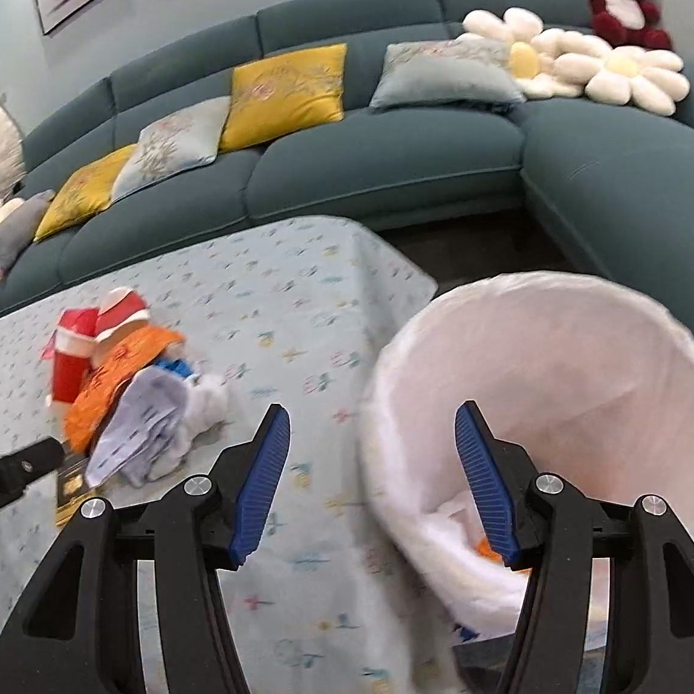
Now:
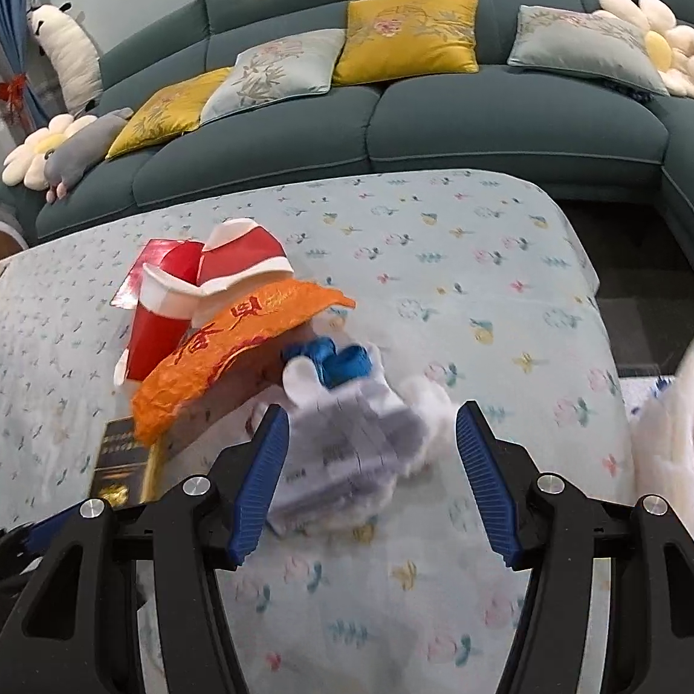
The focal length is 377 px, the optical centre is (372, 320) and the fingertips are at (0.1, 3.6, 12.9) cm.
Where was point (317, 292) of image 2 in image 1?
[161, 336]
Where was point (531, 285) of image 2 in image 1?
[309, 300]
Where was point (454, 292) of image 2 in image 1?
[253, 316]
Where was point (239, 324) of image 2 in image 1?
[117, 366]
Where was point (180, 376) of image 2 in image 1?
[89, 405]
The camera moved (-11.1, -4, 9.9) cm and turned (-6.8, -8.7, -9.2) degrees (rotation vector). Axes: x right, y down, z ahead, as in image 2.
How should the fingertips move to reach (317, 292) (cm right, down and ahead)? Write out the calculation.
In image 1: (161, 336)
Lens distortion: too large to triangulate
Estimated depth ≈ 21.5 cm
Right of the camera = (x - centre x) * depth / focal length = (317 - 372) * 21.5 / 377 = -3.1 cm
Down from the camera = (y - centre y) * depth / focal length = (292 - 320) * 21.5 / 377 = -1.6 cm
Offset = (right, down, depth) - fingertips = (-3.1, -1.6, 21.5) - (0.1, 3.6, 12.9) = (-3.2, -5.2, 8.6) cm
Between the fingers? no
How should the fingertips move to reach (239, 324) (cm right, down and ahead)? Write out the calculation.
In image 1: (117, 366)
Lens distortion: too large to triangulate
Estimated depth ≈ 19.8 cm
Right of the camera ≈ -7.3 cm
Down from the camera ≈ 0.2 cm
Offset = (right, down, depth) - fingertips = (-7.3, 0.2, 19.8) - (0.1, 3.6, 12.9) = (-7.4, -3.4, 6.9) cm
Between the fingers? no
